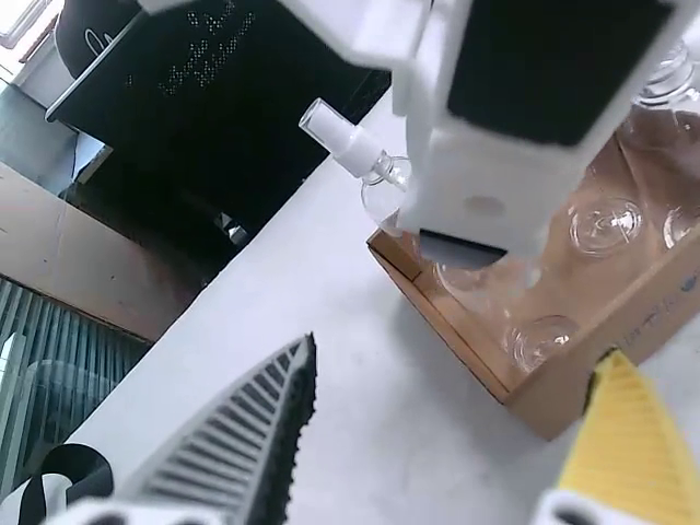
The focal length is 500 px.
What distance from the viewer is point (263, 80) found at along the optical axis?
0.577 metres

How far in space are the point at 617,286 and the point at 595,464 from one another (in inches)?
7.10

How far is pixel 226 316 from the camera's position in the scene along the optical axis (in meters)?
0.406

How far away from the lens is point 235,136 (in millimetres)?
605

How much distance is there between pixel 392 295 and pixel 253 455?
237mm

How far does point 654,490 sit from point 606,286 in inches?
7.27

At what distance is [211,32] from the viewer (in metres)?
0.521

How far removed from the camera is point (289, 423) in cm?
10.1

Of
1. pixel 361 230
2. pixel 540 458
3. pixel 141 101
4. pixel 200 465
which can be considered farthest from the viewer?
pixel 141 101

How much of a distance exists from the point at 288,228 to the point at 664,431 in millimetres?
350

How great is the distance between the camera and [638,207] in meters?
0.252

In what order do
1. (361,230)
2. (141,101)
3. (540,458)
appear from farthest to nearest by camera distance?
1. (141,101)
2. (361,230)
3. (540,458)

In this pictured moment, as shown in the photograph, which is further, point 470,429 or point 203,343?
point 203,343

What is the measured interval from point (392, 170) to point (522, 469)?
0.149 meters

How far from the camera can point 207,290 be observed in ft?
1.454

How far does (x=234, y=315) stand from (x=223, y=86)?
29.2cm

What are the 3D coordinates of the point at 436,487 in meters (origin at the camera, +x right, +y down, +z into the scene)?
(0.048, 0.112, 0.243)

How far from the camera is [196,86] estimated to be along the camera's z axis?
1.803 feet

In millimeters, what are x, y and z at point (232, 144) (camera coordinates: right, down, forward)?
(-130, -137, 609)

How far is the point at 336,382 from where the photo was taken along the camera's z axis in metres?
0.309

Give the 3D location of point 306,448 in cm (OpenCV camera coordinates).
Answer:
(-1.9, 11.4, 29.5)

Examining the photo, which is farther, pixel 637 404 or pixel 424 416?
pixel 424 416

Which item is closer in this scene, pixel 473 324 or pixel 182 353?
pixel 473 324
